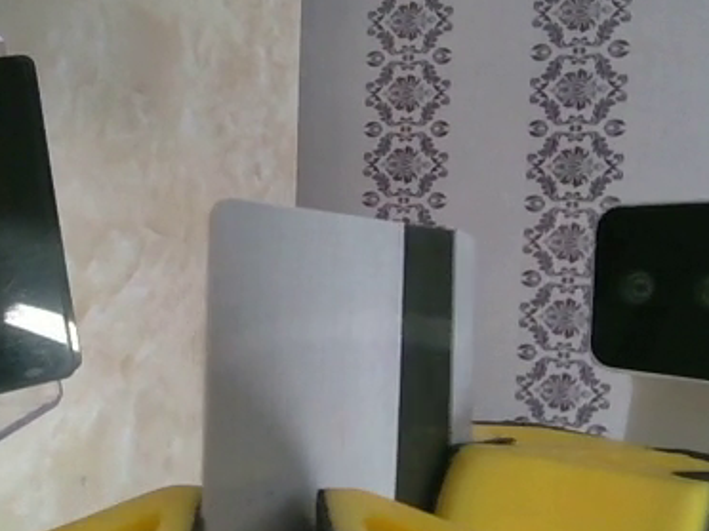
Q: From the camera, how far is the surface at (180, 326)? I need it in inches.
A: Close to 16.2 inches.
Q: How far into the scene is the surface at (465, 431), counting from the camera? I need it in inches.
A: Its depth is about 5.0 inches.
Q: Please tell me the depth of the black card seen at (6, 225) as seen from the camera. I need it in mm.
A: Looks like 177 millimetres.
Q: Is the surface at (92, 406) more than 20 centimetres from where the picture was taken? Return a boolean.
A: true
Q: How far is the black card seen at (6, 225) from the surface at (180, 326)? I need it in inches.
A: Around 9.4 inches, point to point.
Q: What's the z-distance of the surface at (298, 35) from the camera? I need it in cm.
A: 57.4 centimetres, roughly.
